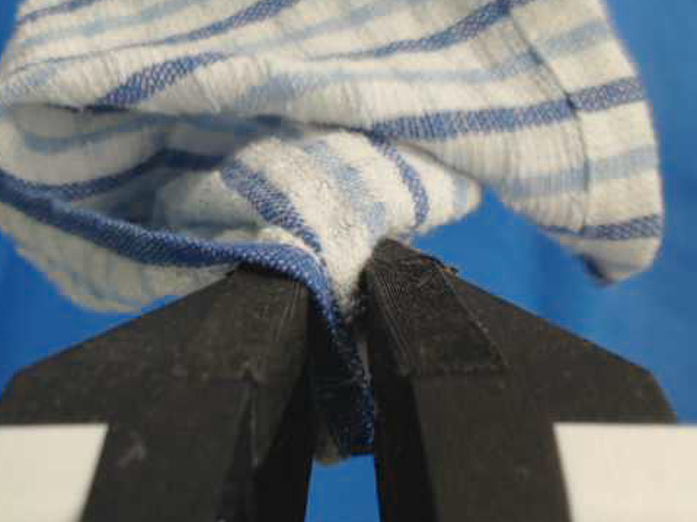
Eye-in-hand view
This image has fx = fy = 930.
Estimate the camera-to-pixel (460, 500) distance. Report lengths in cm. 7.5
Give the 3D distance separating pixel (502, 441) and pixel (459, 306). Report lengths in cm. 3.3
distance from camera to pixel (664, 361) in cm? 50.3
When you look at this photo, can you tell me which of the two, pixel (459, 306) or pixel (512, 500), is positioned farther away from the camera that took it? pixel (459, 306)
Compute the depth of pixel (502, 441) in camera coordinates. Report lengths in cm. 8.3
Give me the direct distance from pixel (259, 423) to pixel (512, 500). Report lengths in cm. 3.0
